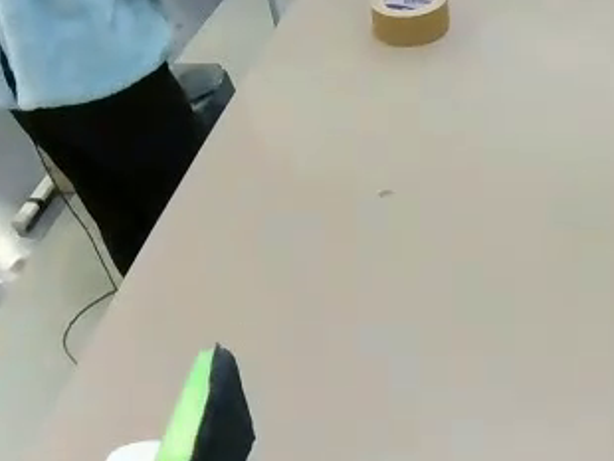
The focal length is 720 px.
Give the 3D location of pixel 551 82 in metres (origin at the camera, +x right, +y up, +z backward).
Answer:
(0.302, 0.181, -0.838)

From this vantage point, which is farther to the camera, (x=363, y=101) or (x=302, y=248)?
(x=363, y=101)

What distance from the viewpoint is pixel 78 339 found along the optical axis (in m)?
1.85

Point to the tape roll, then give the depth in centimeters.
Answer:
(409, 14), 92.3 centimeters

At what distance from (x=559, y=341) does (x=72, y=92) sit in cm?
79.9

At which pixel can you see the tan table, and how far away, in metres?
[508, 256], 0.662 metres

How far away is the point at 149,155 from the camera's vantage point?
117.7 centimetres

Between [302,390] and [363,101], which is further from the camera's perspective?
[363,101]

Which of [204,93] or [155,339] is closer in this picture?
[155,339]

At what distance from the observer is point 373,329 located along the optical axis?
0.63m

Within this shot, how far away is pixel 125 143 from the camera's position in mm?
1146

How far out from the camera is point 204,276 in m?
0.71

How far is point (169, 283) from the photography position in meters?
0.71

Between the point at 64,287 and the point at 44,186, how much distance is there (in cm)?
47.9

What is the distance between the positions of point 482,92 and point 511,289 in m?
0.31

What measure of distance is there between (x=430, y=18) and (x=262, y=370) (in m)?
0.55

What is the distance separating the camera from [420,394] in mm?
577

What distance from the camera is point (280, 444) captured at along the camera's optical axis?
570 mm

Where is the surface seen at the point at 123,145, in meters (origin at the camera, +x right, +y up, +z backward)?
(-0.301, 0.134, -1.147)
